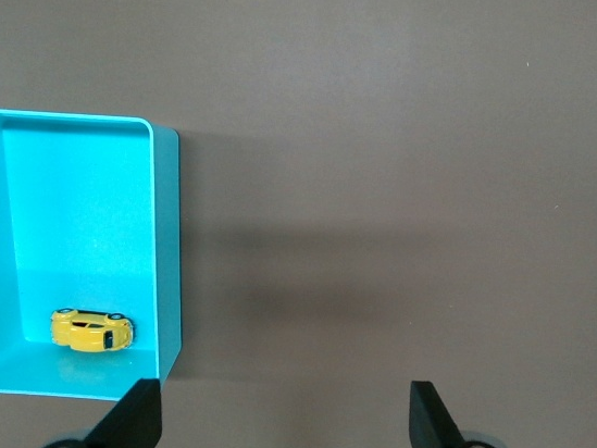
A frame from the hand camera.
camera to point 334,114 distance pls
50.5 cm
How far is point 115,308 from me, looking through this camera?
57.6 cm
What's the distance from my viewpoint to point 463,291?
54.2 cm
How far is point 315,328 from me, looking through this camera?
56.5 cm
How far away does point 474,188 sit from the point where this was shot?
51.2 cm
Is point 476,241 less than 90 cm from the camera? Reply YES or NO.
YES
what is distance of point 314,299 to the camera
55.6 cm
